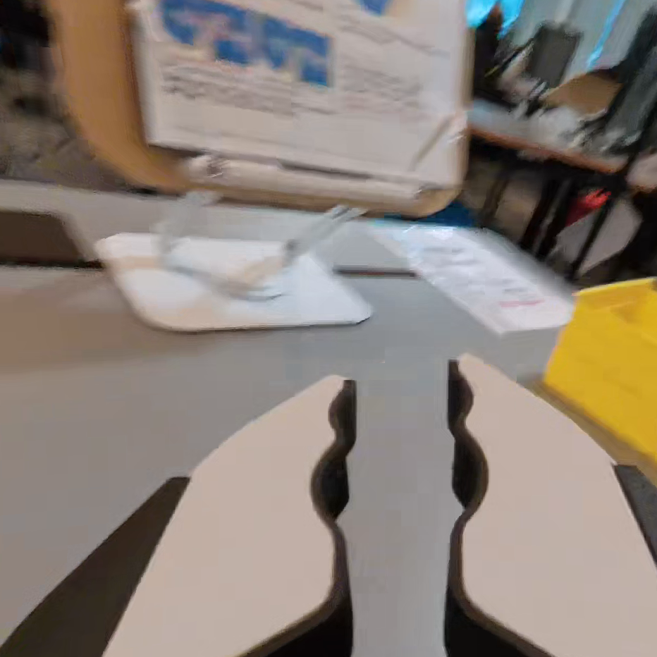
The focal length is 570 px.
Weighing the surface at x=68, y=406 against the surface at x=382, y=16 for camera distance, the nearer is the surface at x=68, y=406.
Seen from the camera, the surface at x=191, y=400 lies further off than the surface at x=563, y=556 by about 34.5 cm.
The distance between the lens and the surface at x=63, y=588 is 7.5 cm.
As for the surface at x=296, y=383 and the surface at x=13, y=543, the farther away is the surface at x=296, y=383.
